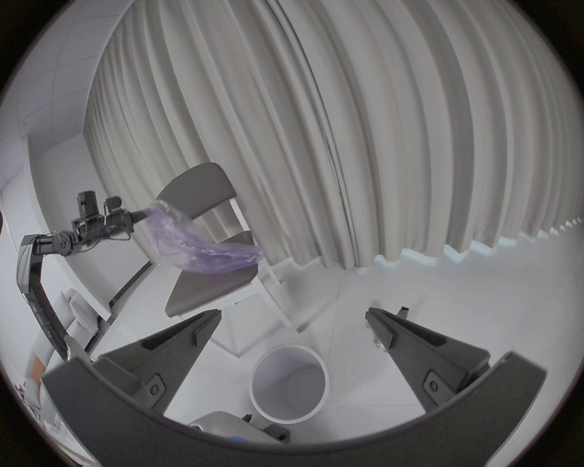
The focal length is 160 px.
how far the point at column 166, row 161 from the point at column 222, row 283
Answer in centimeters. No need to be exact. 113
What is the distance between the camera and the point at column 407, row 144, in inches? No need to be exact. 19
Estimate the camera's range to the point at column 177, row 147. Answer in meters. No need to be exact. 0.84
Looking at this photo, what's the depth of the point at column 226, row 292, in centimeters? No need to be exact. 45
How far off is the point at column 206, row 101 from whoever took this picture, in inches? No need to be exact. 25
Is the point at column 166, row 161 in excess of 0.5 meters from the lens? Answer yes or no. Yes
